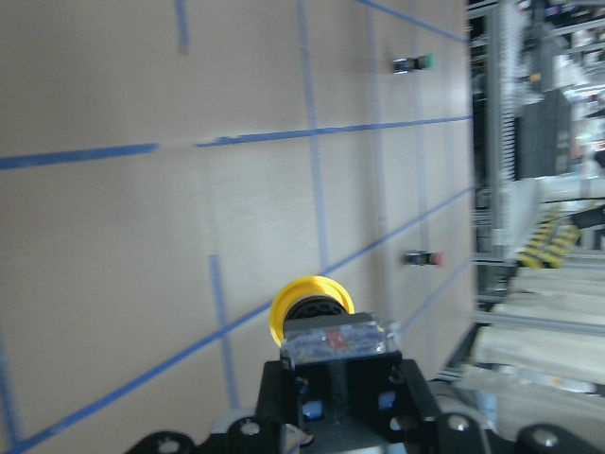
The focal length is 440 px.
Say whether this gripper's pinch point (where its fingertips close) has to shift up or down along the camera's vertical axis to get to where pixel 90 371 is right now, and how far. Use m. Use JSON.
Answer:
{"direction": "down", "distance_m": 0.080}

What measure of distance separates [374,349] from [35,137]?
37.2cm

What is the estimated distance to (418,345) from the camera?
1.143 meters

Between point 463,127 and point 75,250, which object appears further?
point 463,127

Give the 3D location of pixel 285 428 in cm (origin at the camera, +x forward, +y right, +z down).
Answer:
(12.8, -0.6, 5.9)

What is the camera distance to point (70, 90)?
15.87 inches

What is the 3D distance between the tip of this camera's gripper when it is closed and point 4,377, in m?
0.336

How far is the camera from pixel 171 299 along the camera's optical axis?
1.636ft

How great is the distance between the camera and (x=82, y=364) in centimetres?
41.5

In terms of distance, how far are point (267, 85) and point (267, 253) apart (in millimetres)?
242

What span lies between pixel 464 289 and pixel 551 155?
999 mm

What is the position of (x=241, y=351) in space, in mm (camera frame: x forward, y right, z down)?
(595, -86, 166)

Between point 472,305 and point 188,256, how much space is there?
1.324 m

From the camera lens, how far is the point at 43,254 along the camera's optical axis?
386mm

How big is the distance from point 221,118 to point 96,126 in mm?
170

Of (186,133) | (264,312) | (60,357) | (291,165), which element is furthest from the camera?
(291,165)

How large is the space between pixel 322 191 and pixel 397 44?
1.513 feet

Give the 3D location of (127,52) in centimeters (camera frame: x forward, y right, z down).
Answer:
(44.9, -18.3, -18.1)

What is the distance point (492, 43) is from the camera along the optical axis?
195.0cm

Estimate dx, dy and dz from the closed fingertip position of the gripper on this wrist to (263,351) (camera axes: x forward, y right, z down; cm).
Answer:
(47.2, -7.3, 11.9)

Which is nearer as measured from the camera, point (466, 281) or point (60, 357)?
point (60, 357)

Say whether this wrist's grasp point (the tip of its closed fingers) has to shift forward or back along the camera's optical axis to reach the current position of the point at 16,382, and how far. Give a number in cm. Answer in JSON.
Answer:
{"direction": "forward", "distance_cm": 20.8}

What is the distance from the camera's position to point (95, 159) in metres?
0.423

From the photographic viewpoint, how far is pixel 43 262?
38.6 cm

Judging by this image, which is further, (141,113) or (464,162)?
(464,162)

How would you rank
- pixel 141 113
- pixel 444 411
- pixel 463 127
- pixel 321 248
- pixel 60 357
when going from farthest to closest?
1. pixel 463 127
2. pixel 321 248
3. pixel 141 113
4. pixel 60 357
5. pixel 444 411

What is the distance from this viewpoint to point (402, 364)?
0.487 ft
